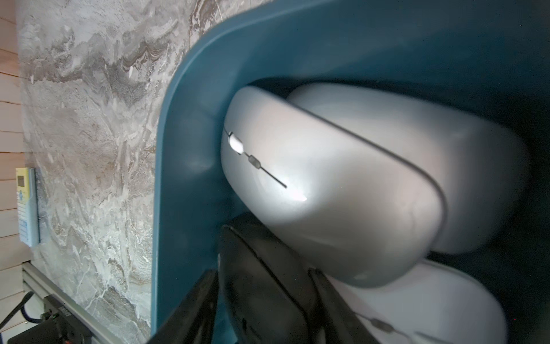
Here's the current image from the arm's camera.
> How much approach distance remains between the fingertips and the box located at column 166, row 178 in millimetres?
27 millimetres
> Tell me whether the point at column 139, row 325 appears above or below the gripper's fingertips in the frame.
below
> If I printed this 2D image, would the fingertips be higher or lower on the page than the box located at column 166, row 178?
lower
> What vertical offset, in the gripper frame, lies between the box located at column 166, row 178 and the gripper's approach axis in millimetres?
38 millimetres up
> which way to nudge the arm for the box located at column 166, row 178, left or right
left
